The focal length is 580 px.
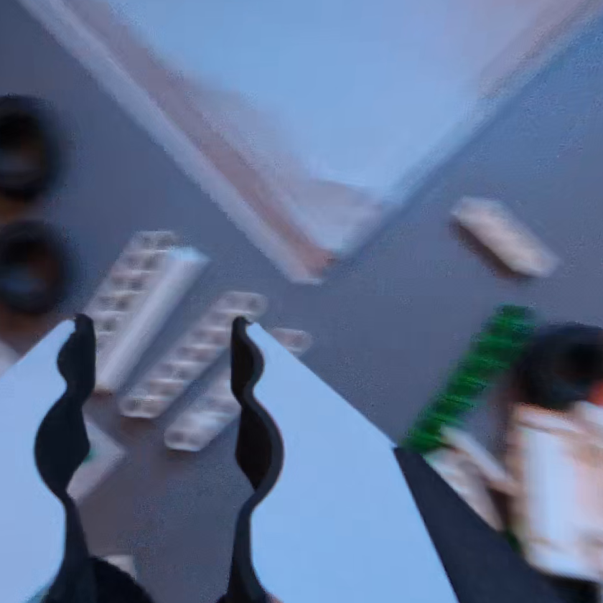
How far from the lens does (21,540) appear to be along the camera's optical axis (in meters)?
0.067

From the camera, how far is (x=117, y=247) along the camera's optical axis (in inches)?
7.51

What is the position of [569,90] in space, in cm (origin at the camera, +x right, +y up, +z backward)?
(8.4, 6.7, -23.7)

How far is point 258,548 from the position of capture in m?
0.073

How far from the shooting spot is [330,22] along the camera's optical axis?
0.211 meters

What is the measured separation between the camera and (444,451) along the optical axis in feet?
0.712

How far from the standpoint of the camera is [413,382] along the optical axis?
218mm

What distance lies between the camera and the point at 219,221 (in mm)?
202

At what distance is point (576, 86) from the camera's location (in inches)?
9.36

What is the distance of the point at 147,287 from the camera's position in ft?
0.626
